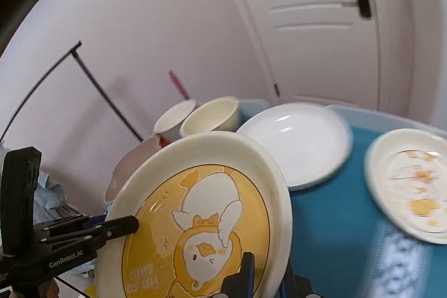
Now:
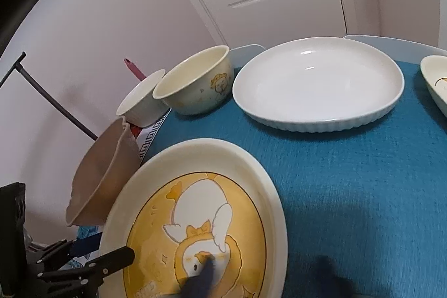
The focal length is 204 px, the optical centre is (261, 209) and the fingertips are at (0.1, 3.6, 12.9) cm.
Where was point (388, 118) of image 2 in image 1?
[326, 184]
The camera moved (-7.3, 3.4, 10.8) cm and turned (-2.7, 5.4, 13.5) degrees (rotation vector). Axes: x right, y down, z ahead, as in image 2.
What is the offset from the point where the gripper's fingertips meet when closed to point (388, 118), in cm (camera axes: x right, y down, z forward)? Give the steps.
Same point in image 1: (326, 184)
Lens distortion: too large to triangulate
Depth by eye ≈ 14.4 cm
Right of the camera ≈ 11.5 cm
Down from the camera ≈ -8.3 cm
Offset = (right, down, depth) − fingertips = (11.5, -8.3, 14.4) − (0.1, 3.6, 12.9) = (11.4, -11.9, 1.5) cm
Would the fingertips close on that exact spot? no
